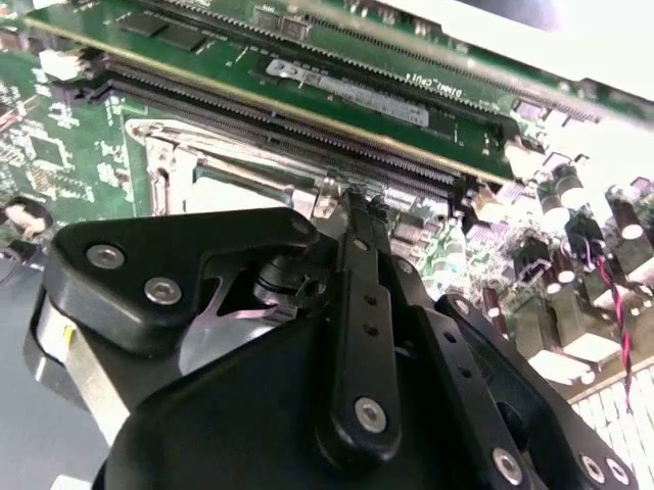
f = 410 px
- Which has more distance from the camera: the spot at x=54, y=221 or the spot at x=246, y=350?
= spot at x=54, y=221
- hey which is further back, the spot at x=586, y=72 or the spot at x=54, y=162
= spot at x=54, y=162
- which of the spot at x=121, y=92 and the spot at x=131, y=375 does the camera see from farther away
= spot at x=121, y=92
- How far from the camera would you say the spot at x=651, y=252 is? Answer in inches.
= 5.5
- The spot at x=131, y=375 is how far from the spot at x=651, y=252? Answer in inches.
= 6.4
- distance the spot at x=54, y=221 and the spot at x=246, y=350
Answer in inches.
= 7.7
